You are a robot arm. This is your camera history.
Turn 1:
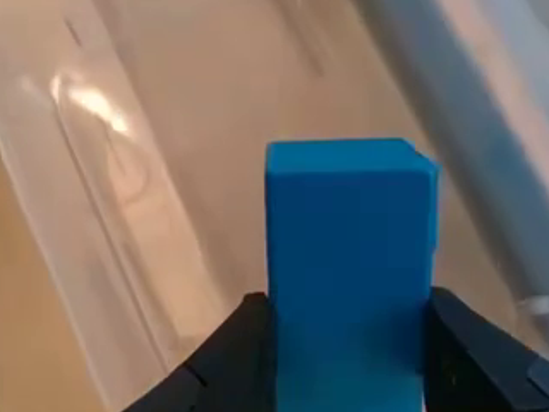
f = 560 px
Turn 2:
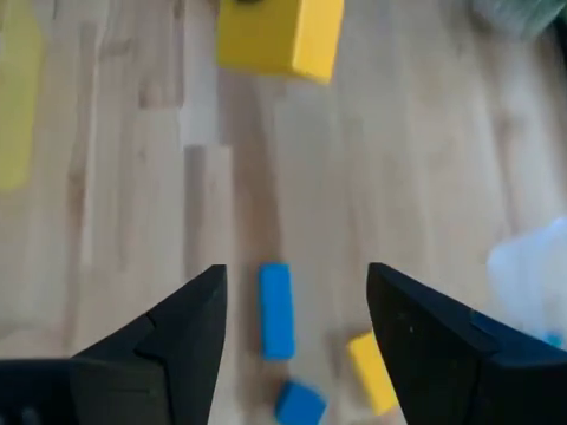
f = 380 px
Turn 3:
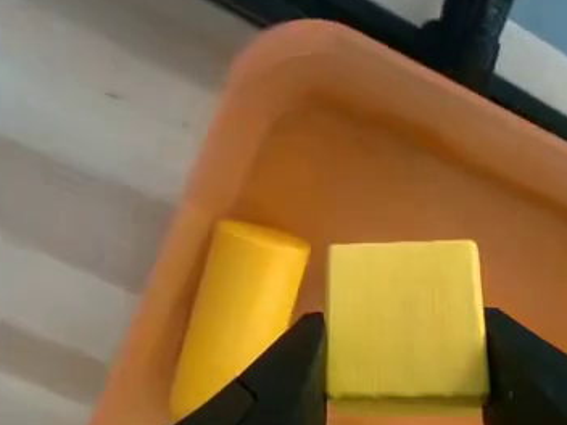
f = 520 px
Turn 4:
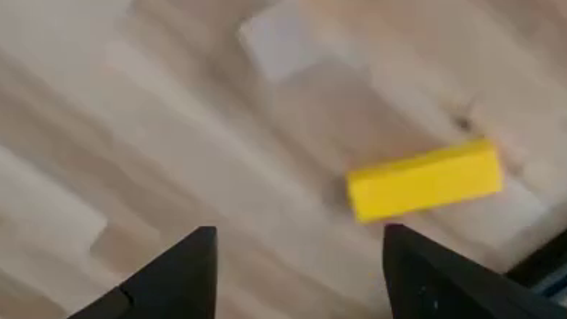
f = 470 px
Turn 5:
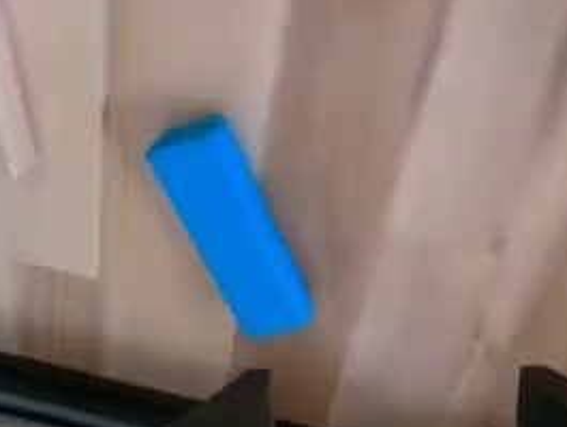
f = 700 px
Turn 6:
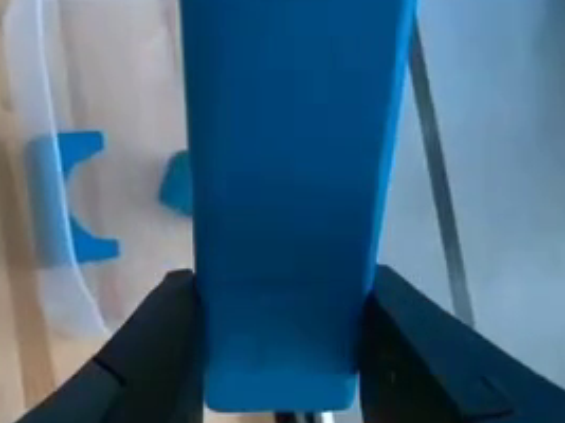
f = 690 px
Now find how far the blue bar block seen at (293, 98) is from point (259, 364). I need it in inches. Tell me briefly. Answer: I get 1.7 inches.
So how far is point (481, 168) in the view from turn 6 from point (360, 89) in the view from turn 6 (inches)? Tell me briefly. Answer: I'd say 83.3 inches.
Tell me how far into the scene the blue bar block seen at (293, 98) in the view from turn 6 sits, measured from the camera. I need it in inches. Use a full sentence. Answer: The blue bar block seen at (293, 98) in the view from turn 6 sits about 3.1 inches away.
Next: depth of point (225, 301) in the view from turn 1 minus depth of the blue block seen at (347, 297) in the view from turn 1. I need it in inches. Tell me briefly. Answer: Looks like 4.2 inches.
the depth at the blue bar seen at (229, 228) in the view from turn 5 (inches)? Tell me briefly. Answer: That's 9.0 inches.
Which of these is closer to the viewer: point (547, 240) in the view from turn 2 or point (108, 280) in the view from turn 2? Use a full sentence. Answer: The closer one is point (108, 280) in the view from turn 2.
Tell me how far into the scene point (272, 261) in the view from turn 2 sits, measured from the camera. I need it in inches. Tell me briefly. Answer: Approximately 13.4 inches.
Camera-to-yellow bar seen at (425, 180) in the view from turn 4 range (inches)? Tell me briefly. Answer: Approximately 9.7 inches.
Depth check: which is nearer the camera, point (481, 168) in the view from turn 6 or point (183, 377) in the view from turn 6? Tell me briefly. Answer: Point (183, 377) in the view from turn 6, it seems.
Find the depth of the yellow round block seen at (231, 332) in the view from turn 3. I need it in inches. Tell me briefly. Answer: Roughly 6.3 inches from the viewpoint.
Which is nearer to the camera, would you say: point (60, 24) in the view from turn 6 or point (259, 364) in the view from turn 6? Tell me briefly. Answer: I'd say point (259, 364) in the view from turn 6.
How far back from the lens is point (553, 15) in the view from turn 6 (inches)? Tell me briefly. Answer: That's 97.5 inches.
